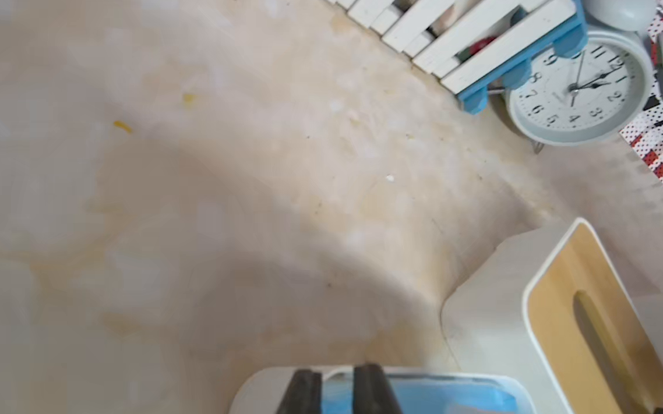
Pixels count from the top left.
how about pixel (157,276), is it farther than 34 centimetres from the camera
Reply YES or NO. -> NO
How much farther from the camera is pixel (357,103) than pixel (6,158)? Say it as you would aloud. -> Eleven centimetres
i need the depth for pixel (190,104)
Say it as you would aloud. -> Nineteen centimetres
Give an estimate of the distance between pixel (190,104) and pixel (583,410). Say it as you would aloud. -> Twenty-five centimetres
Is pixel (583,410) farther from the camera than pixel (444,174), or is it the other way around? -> Pixel (444,174)
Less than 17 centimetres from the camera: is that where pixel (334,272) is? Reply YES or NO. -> NO
